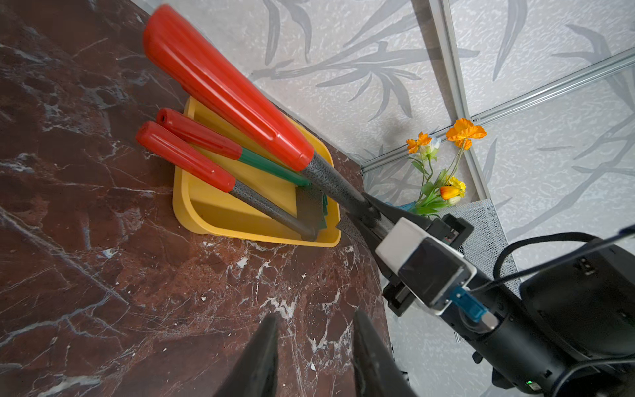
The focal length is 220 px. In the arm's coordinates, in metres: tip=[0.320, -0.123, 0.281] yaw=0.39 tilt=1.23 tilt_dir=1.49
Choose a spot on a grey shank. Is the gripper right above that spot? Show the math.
Grey shank: at (263, 204)
Going straight down, the gripper lands at: (120, 331)
Error right in the image: about 0.107 m
Error up in the image: about 0.163 m
Image right, in the arm's axes = (cos(yaw), sin(yaw)) = (cos(0.39), sin(0.39)) = (0.925, 0.380)
Image up, in the arm's axes = (-sin(yaw), cos(yaw)) = (-0.380, 0.925)
Move = error right * image right + error up * image up = 0.107 * (0.925, 0.380) + 0.163 * (-0.380, 0.925) = (0.037, 0.191) m
New position = tip + move = (0.320, -0.123) + (0.037, 0.191) = (0.357, 0.068) m
Length of the move = sqrt(0.037^2 + 0.191^2) = 0.195 m
Lined up (within 0.02 m)? 0.195 >= 0.02, so no
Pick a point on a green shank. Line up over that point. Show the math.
Green shank: at (199, 132)
Going straight down, the gripper lands at: (120, 331)
Error right in the image: about -0.017 m (as if seen from straight overhead; perspective puts the point's pixel right of the landing spot)
Error up in the image: about 0.194 m
Image right, in the arm's axes = (cos(yaw), sin(yaw)) = (cos(0.39), sin(0.39)) = (0.925, 0.380)
Image up, in the arm's axes = (-sin(yaw), cos(yaw)) = (-0.380, 0.925)
Move = error right * image right + error up * image up = -0.017 * (0.925, 0.380) + 0.194 * (-0.380, 0.925) = (-0.089, 0.173) m
New position = tip + move = (0.320, -0.123) + (-0.089, 0.173) = (0.231, 0.050) m
Length of the move = sqrt((-0.089)^2 + 0.173^2) = 0.195 m
Already lined up (within 0.02 m)? 0.195 >= 0.02, so no
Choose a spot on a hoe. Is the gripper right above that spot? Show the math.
Hoe: at (223, 86)
Going straight down, the gripper lands at: (120, 331)
Error right in the image: about -0.055 m (as if seen from straight overhead; perspective puts the point's pixel right of the landing spot)
Error up in the image: about 0.106 m
Image right, in the arm's axes = (cos(yaw), sin(yaw)) = (cos(0.39), sin(0.39)) = (0.925, 0.380)
Image up, in the arm's axes = (-sin(yaw), cos(yaw)) = (-0.380, 0.925)
Move = error right * image right + error up * image up = -0.055 * (0.925, 0.380) + 0.106 * (-0.380, 0.925) = (-0.091, 0.077) m
New position = tip + move = (0.320, -0.123) + (-0.091, 0.077) = (0.229, -0.046) m
Length of the move = sqrt((-0.091)^2 + 0.077^2) = 0.119 m
Lined up (within 0.02 m)? 0.119 >= 0.02, so no
